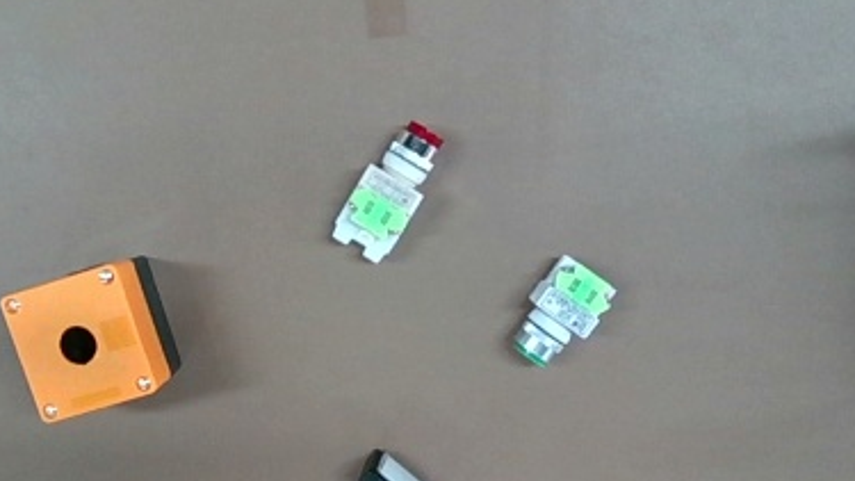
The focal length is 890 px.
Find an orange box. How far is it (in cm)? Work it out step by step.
Position in the image: (94, 338)
Edge pixels: (22, 363), (165, 317)
Size in the image = √((165 − 22)² + (363 − 317)²) = 150 px
Actual size ≈ 8.5 cm
Depth = focal length × actual size / size in the image = 890 × 8.5 / 150 = 50.4 cm
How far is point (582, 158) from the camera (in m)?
0.53
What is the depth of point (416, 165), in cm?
51.2
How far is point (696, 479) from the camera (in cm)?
55.8
